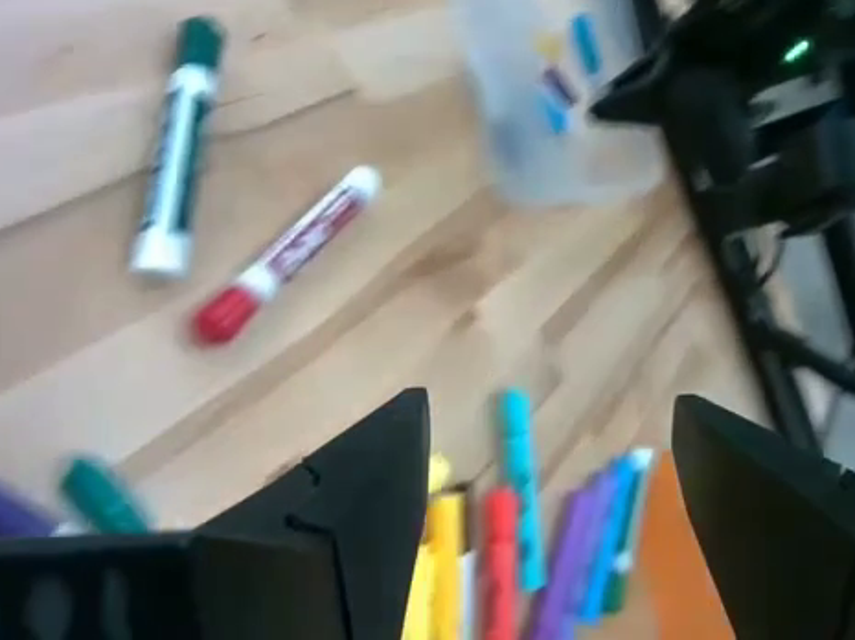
### Gripper aimed at the red-lettered marker seen at (219, 319), within 2 in? (yes/no)
no

### What planar move lines the claw up with the teal-capped marker seen at (98, 493), no forward motion?
left 6.3 in, down 3.2 in

### In which direction and by how much should the end effector translate sideways to align with the blue marker seen at (513, 400)?
left 0.2 in

### Does the TCP fall short of the teal-capped marker seen at (98, 493) after 1 in along its heading? (yes/no)
yes

### how much further forward from the jaw tips to the blue marker seen at (513, 400)
9.4 in

